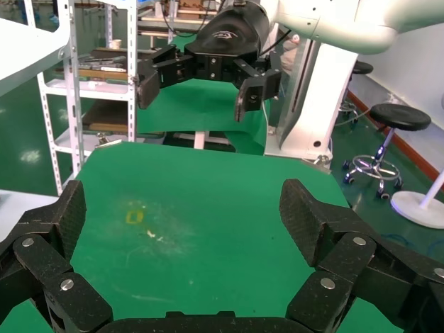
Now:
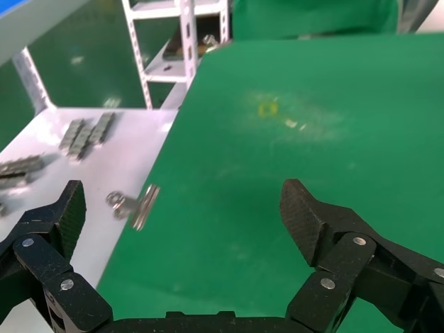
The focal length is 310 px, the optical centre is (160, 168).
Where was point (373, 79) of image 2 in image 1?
[226, 195]
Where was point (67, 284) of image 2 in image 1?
on the gripper
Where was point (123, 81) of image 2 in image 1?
[35, 144]
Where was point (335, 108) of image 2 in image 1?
[191, 220]
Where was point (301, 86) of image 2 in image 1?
[168, 196]
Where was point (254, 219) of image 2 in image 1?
out of view
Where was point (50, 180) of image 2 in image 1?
out of view
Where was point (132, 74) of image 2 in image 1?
[46, 138]
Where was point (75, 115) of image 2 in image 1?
out of view
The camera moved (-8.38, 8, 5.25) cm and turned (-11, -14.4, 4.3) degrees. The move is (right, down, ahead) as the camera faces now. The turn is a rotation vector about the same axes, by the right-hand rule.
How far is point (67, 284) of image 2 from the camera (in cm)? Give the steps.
Same point in image 1: it moves with the camera, so can't triangulate
Depth ≈ 8.7 cm
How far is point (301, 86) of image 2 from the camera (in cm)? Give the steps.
Same point in image 1: (168, 196)
Lens distortion: small
With the camera's turn undone = (168, 196) rotated by (11, 14.4, -4.3) degrees = (248, 132)
Shift in x = 248 - 301 = -53 px
Pixels from centre = 248 - 160 = 88 px
Depth = (focal length * move right - pixels from centre * move ahead) / shift = (310 * (-8.38) - 88 * 5.25) / (-53) = (-2597.8 - 462) / (-53) = -3059.8 / (-53) = 57.7 cm
